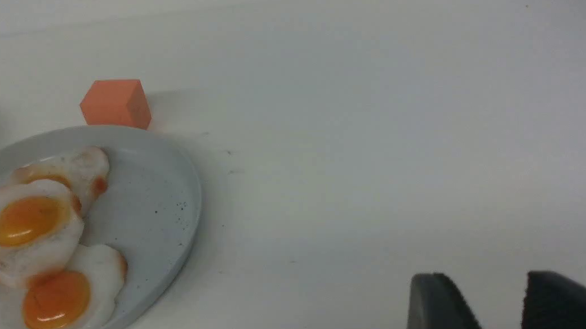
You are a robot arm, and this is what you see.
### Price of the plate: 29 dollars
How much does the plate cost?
29 dollars

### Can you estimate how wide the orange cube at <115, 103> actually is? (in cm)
3.4

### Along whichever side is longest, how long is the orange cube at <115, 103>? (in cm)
4.9

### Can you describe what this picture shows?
A grey plate of fried eggs sits on a white surface beside a small orange cube, with dark gripper fingers at the bottom edge.

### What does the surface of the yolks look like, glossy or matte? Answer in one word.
Glossy

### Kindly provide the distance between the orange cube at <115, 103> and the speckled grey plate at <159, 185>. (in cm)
7.1

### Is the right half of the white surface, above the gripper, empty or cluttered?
It's empty.

